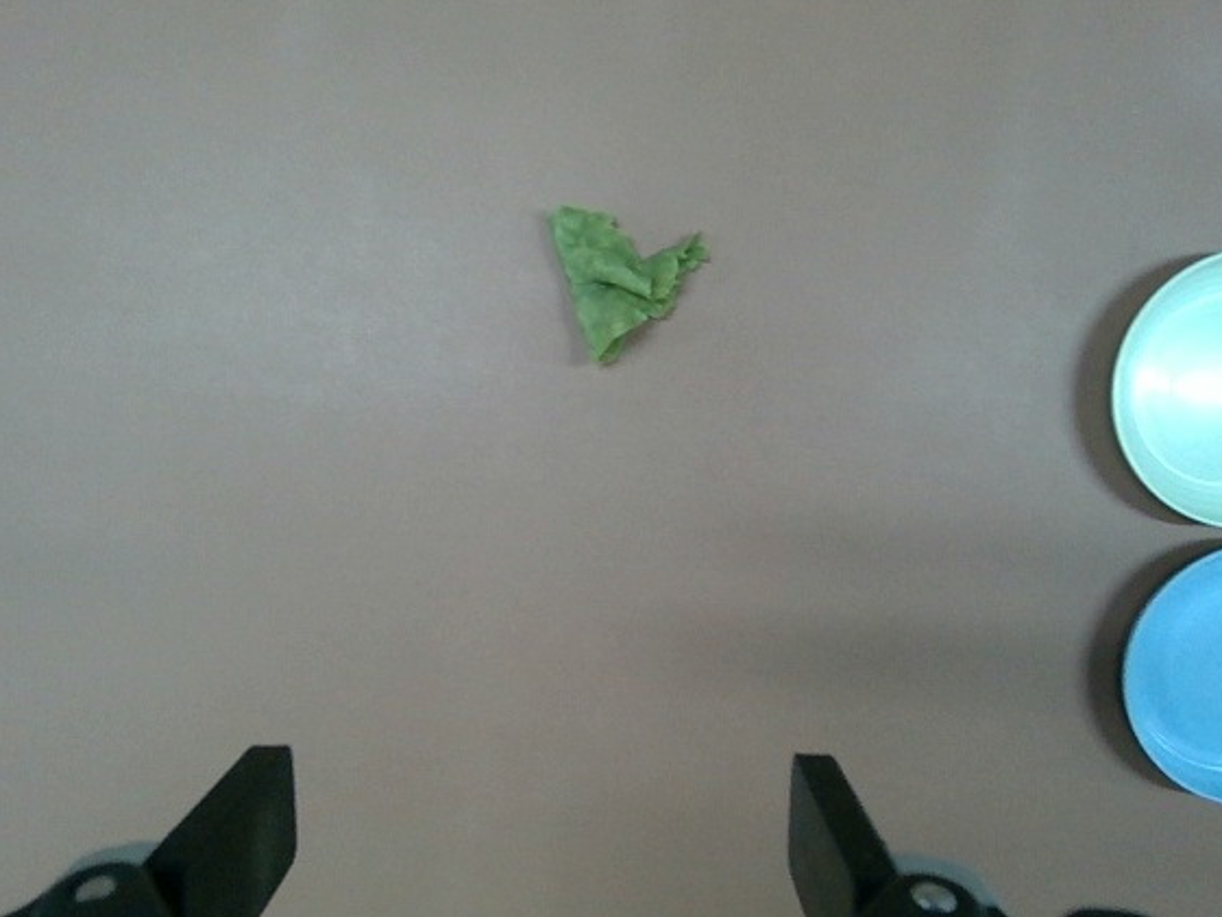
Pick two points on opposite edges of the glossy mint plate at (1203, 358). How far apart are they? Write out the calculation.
Physical size ~ 18.3 cm
Edges: (1199, 262), (1199, 519)
Apparent size = 519 - 262 = 257 px
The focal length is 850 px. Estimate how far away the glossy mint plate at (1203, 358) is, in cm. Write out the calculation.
Depth = focal length * physical size / apparent size = 850 * 18.3 / 257 = 60.5 cm
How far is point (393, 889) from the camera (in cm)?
65.1
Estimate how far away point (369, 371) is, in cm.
62.0
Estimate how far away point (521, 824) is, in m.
0.646
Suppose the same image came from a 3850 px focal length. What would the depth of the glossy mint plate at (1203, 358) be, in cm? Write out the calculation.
Depth = focal length * physical size / apparent size = 3850 * 18.3 / 257 = 274.1 cm
